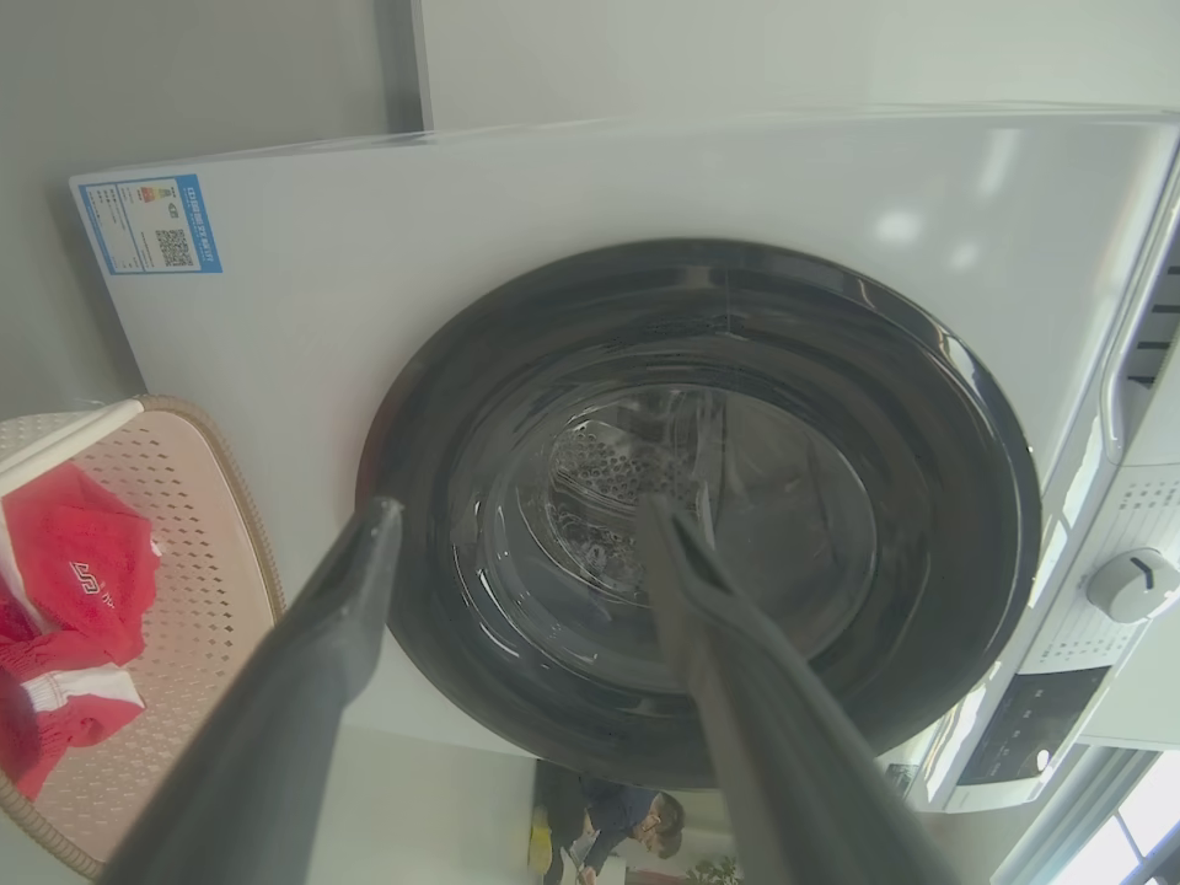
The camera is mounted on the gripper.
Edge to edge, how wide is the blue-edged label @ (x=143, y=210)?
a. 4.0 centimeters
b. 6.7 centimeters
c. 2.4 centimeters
b
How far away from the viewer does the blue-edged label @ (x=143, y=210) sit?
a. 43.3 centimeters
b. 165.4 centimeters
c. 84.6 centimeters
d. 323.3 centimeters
a
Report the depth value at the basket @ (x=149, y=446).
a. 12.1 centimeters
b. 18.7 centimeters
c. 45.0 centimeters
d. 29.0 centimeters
c
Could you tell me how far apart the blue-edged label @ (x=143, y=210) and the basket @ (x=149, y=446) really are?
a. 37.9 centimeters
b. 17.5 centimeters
b
